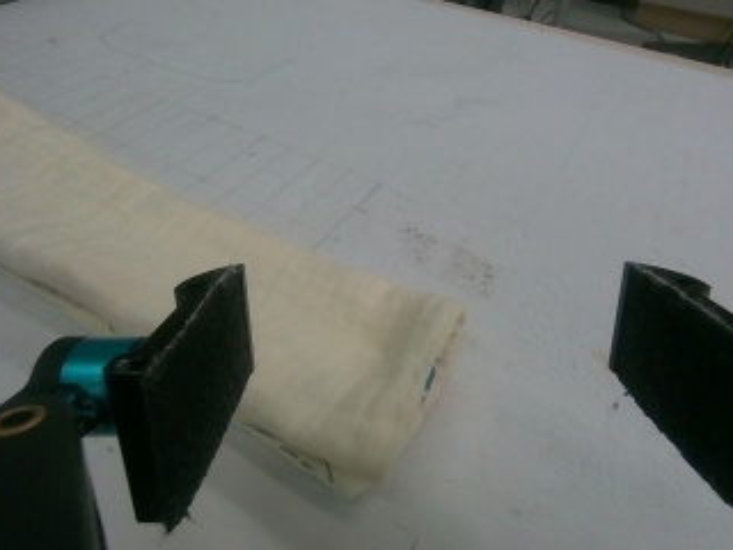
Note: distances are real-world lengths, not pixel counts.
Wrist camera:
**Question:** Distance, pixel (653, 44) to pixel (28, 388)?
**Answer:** About 99.1 inches, straight-line.

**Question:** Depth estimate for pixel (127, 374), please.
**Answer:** Pixel (127, 374) sits about 2.5 inches away.

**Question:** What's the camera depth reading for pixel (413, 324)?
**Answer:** It's 6.5 inches away.

